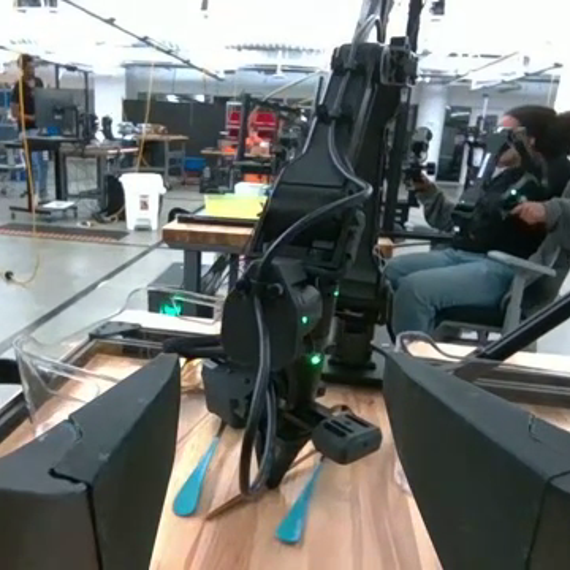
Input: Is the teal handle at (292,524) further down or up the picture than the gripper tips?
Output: Down.
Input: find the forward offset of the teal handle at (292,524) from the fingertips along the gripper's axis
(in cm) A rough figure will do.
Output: 25 cm.
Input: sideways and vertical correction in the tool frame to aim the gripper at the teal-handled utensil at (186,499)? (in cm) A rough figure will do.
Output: 6 cm to the left; 28 cm down.
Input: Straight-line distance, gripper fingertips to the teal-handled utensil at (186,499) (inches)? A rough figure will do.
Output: 16 in.
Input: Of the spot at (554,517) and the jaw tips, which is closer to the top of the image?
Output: The jaw tips.
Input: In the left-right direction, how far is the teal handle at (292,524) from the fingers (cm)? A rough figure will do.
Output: 3 cm to the right.
